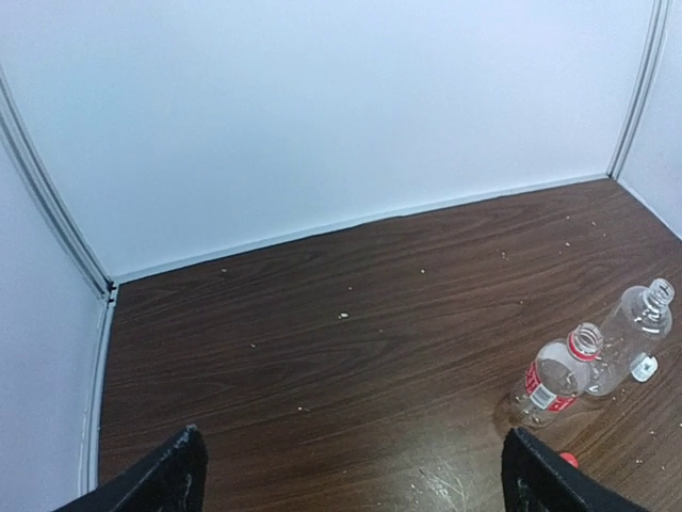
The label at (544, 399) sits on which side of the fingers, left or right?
Hmm, right.
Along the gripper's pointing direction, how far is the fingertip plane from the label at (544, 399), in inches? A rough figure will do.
6 inches ahead.
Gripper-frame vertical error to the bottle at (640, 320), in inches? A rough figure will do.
Go 3 inches down.
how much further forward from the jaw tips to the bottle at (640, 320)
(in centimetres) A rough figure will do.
Something like 17 centimetres.
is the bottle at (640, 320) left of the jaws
no
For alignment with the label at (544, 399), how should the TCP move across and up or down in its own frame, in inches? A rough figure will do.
It's 7 inches right and 6 inches down.
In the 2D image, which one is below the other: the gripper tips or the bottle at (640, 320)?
The gripper tips appear below the bottle at (640, 320) in the 2D image.
